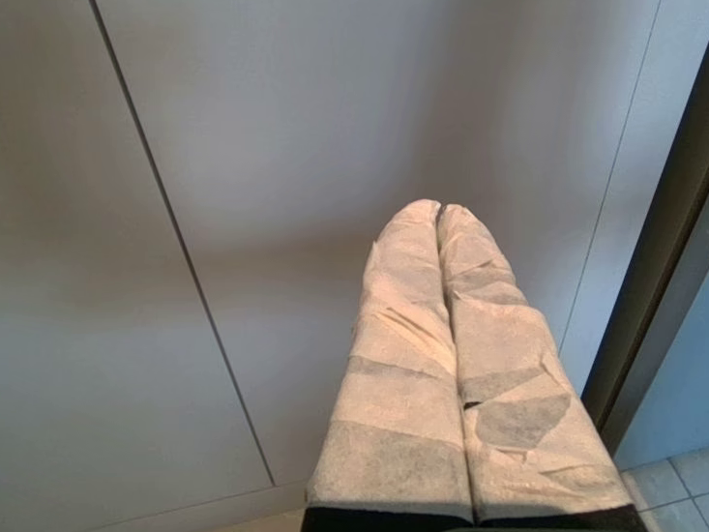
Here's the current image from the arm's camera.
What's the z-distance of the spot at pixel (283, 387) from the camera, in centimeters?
Around 82.2cm.
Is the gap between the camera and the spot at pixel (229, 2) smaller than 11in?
No.
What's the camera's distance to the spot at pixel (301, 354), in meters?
It's about 0.780m away.
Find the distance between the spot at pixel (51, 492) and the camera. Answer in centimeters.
About 88.3cm from the camera.
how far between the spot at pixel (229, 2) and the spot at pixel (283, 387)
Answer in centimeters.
Estimated: 50.8cm.
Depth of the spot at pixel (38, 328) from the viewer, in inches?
I'd say 25.1in.
